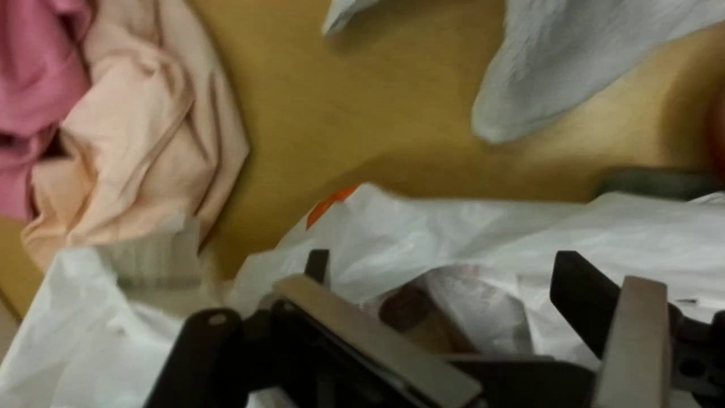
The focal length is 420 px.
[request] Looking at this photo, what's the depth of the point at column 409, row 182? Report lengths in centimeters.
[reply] Roughly 25.8 cm.
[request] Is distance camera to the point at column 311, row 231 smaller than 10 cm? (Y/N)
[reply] N.
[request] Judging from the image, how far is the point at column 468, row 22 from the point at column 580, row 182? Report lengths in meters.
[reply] Roughly 0.110 m.
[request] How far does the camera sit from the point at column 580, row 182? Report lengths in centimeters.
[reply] Roughly 23.7 cm.
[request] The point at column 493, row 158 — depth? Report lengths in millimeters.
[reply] Roughly 243 mm.
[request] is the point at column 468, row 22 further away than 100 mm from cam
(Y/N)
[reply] Y.
